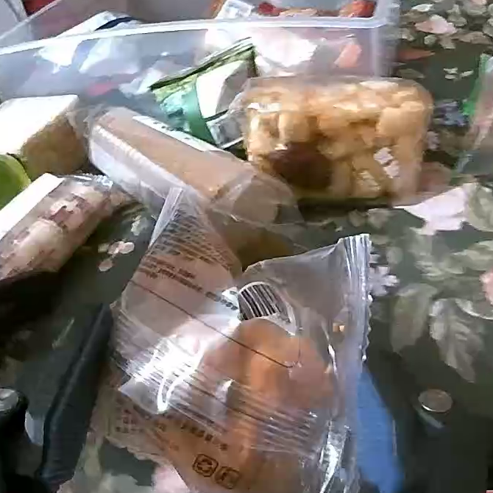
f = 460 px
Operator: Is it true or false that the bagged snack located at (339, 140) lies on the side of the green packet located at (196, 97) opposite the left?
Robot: true
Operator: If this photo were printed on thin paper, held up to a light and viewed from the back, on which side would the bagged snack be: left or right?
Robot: left
